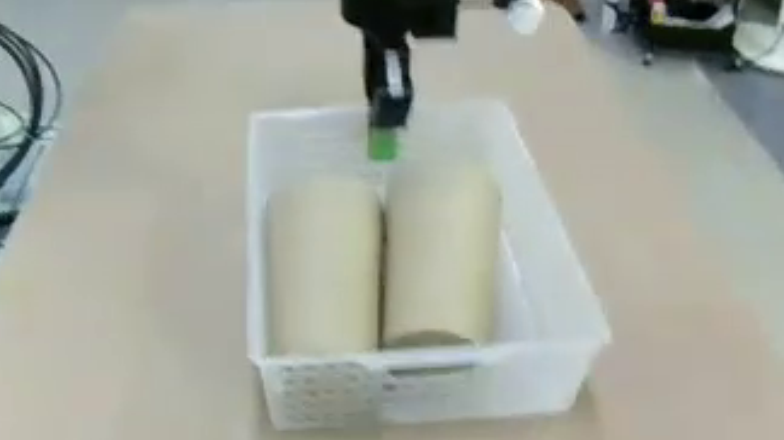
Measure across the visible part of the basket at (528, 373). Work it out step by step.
Actual size ≈ 21.1 cm
Edge pixels: (248, 274), (574, 253)
Size in the image = √((574 − 248)² + (274 − 253)²) = 327 px
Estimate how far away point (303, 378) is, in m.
0.503
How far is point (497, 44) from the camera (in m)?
0.985
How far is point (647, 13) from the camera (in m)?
2.883
